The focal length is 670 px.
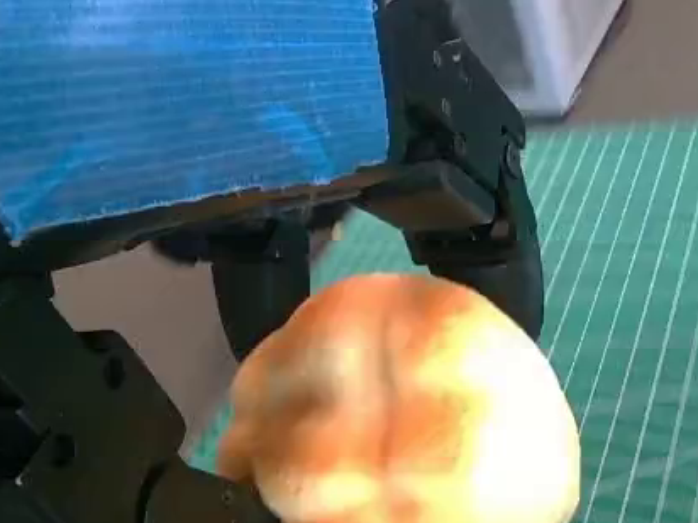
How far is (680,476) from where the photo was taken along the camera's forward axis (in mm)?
185

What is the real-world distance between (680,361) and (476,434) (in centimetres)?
14.2

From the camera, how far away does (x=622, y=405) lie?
0.21m

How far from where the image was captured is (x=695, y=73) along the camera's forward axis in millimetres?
1477

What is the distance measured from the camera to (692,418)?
19.7 cm

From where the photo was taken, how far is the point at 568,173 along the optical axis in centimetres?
30.5

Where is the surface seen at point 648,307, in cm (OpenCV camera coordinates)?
(10.7, 1.6, 23.4)

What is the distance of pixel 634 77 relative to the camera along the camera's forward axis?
1.56 metres

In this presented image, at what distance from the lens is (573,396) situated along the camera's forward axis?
0.720 feet

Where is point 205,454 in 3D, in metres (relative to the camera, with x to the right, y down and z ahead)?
(-0.058, 0.078, 0.266)

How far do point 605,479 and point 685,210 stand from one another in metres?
0.12

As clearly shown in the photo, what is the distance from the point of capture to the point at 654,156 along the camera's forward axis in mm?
289

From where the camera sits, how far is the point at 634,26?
171.9cm

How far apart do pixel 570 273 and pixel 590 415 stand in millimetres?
67

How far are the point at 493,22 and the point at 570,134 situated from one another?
1.24 metres

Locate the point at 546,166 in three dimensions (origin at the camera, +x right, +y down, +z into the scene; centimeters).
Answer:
(9.4, -4.5, 31.6)
